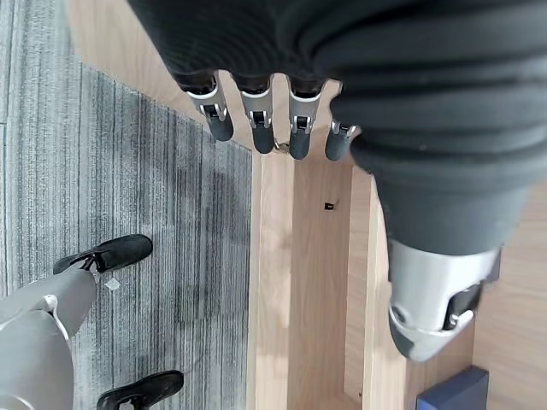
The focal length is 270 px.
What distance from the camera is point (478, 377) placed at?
0.561 metres

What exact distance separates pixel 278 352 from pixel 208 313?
0.779 ft

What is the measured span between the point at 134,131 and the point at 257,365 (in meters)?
0.680

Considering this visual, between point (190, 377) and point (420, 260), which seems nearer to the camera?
point (420, 260)

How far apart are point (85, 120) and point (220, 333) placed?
60.9 cm

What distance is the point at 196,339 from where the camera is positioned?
715 millimetres

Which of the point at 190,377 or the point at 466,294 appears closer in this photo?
the point at 466,294

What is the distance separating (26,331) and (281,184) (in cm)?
60.1

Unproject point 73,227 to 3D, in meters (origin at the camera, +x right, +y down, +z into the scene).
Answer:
(-0.433, 0.017, 0.569)

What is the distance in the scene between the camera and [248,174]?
766mm

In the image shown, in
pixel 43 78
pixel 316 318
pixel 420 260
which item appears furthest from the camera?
pixel 316 318

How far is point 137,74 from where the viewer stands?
0.508 m

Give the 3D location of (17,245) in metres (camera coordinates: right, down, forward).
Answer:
(-0.512, 0.051, 0.525)

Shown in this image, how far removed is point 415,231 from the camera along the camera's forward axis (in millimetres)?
71

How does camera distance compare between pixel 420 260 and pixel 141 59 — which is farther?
pixel 141 59

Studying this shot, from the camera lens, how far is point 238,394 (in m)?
0.794

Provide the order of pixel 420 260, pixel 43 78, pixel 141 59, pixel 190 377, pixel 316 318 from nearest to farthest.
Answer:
pixel 420 260, pixel 141 59, pixel 43 78, pixel 190 377, pixel 316 318

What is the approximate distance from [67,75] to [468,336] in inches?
40.07

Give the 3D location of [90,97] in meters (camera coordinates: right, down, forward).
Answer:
(-0.401, -0.259, 0.572)

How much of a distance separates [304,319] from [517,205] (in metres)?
0.821

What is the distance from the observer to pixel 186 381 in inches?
27.86

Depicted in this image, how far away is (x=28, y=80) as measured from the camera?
52.2 cm

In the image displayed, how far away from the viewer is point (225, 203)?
28.98 inches
